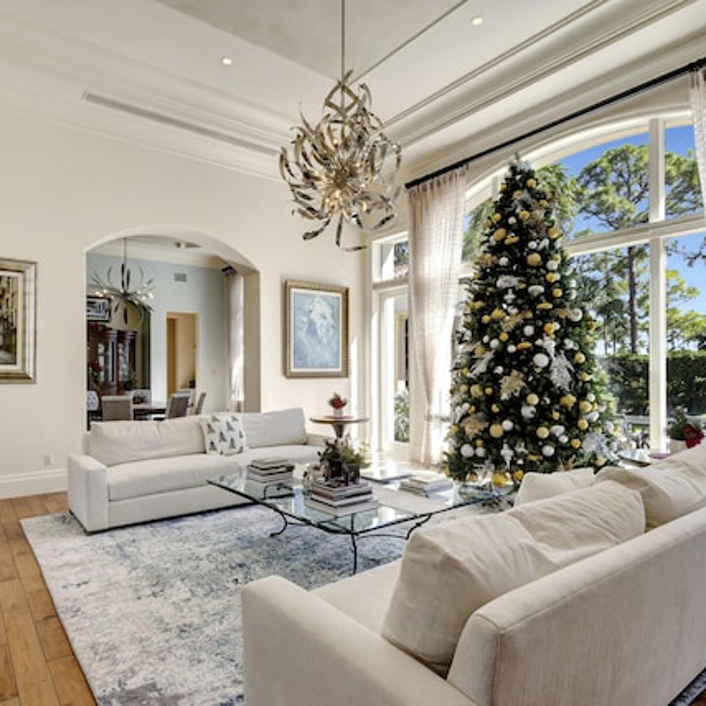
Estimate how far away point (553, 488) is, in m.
2.25
